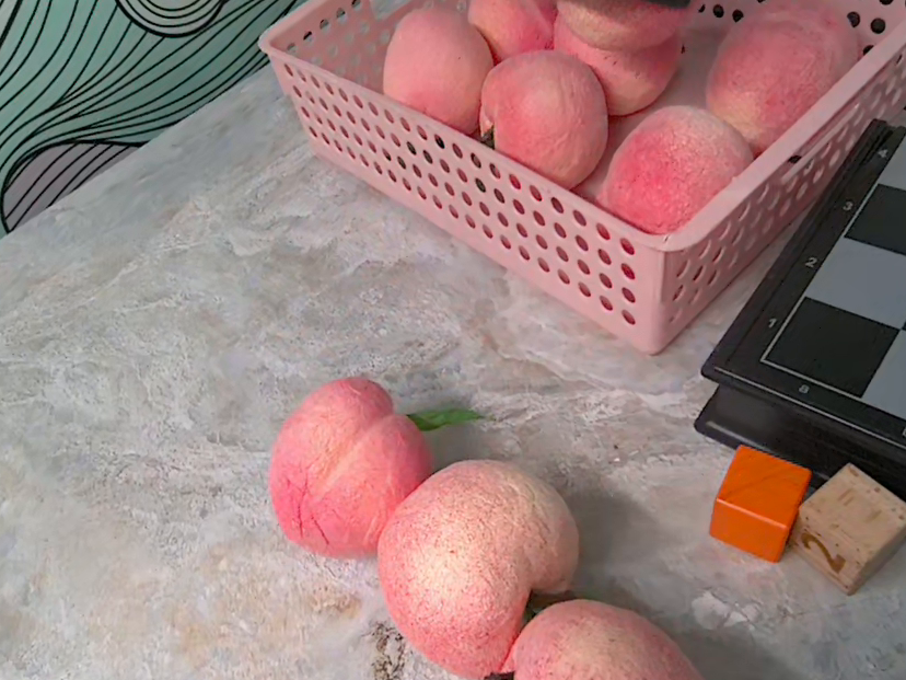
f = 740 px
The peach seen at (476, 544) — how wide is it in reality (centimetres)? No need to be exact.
approx. 8 centimeters
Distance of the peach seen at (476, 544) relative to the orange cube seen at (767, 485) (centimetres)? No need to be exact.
approx. 13 centimeters
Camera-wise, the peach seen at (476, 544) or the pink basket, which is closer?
the peach
